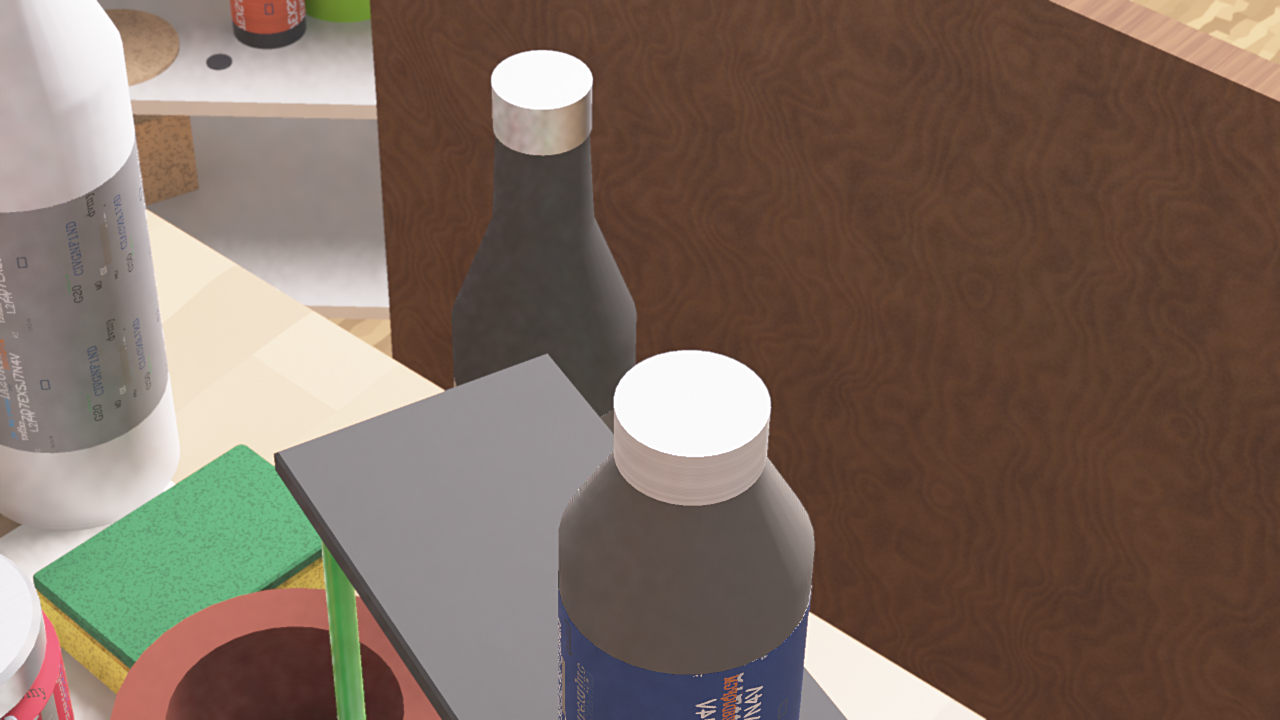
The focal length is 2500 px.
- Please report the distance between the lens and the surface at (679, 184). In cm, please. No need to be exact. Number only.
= 112
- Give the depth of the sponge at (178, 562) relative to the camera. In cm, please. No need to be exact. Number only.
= 87
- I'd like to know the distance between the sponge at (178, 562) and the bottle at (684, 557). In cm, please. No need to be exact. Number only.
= 43
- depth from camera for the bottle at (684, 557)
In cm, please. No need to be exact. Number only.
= 48
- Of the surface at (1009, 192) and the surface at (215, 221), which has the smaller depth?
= surface at (1009, 192)
